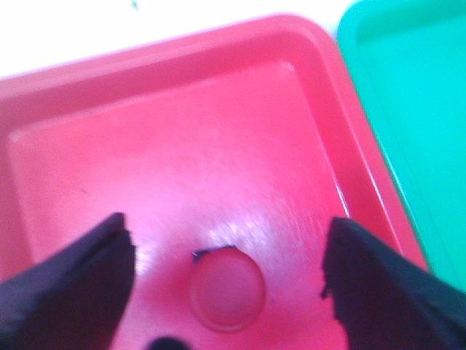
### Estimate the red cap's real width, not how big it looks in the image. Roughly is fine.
Roughly 37 millimetres.

